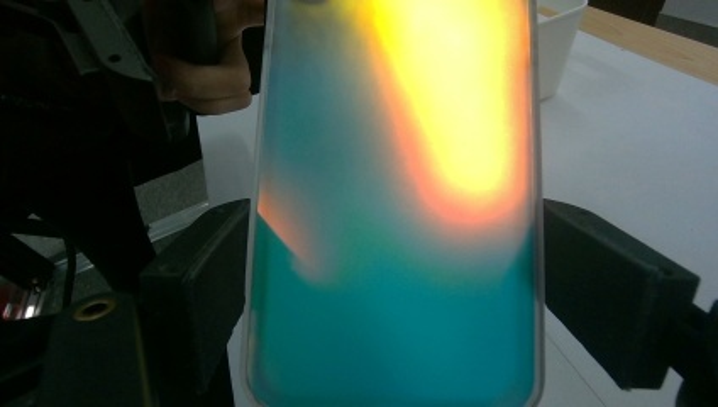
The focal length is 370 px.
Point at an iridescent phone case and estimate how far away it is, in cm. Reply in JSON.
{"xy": [392, 321], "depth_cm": 8.0}
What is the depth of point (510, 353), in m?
0.08
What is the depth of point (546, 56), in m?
0.34
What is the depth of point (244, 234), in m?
0.08
